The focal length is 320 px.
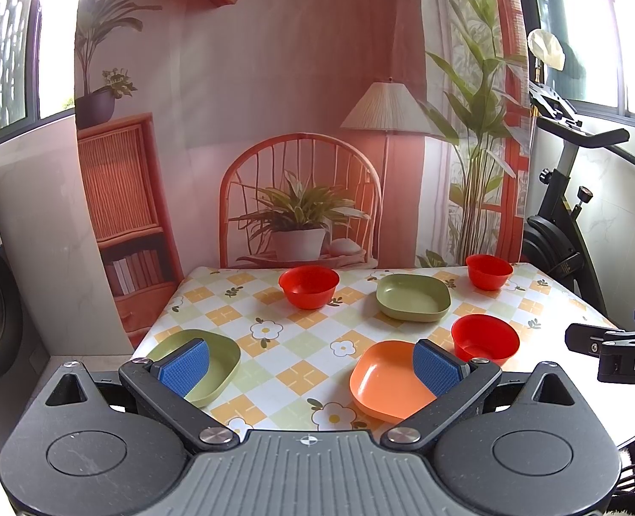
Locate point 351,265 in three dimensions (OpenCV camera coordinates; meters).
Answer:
(0.094, 0.021, 0.890)

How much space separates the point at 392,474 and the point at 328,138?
0.744 m

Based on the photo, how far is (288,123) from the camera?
682 millimetres

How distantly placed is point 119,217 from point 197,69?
40.8 cm

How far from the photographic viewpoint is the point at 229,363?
1.492ft

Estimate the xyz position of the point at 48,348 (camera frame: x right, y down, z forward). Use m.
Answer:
(-1.285, 0.425, 1.069)

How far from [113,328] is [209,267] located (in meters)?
0.676

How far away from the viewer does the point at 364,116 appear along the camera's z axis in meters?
0.704

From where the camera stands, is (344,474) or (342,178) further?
(342,178)

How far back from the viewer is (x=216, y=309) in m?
0.613

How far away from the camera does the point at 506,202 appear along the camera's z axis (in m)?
0.854

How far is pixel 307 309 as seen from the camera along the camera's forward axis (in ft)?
2.006

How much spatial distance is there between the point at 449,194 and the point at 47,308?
5.259 feet

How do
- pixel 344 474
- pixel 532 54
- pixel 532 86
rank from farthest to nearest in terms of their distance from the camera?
pixel 532 54
pixel 532 86
pixel 344 474

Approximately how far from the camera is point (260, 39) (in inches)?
22.95

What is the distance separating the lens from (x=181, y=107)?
0.613 metres

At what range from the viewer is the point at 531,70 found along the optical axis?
1032 millimetres

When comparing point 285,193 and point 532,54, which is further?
point 532,54

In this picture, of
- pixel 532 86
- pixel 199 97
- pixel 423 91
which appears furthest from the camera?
pixel 532 86

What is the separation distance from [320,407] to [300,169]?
542mm

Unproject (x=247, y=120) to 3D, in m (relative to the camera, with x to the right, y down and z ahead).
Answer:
(-0.156, -0.311, 0.663)

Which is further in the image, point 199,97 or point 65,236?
point 65,236

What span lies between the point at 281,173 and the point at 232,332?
1.287 feet
